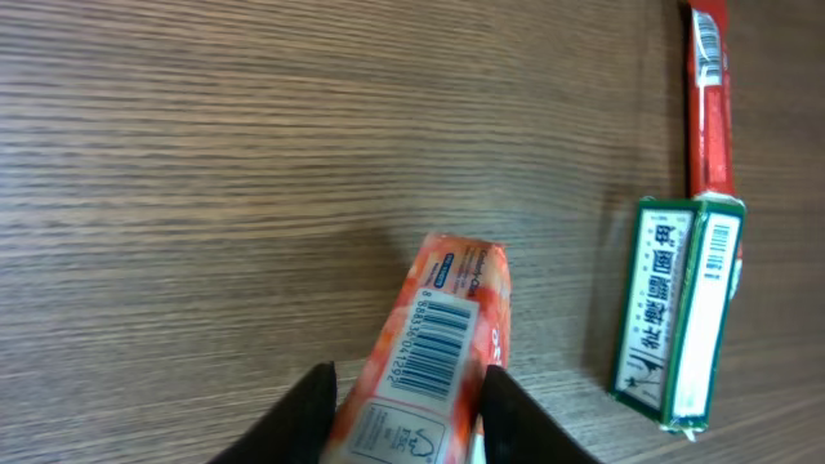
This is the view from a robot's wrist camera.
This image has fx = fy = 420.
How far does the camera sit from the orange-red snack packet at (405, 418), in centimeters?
7.8 cm.
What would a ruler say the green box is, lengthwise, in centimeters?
9.4 cm.
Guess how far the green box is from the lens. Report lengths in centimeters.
16.8 cm.
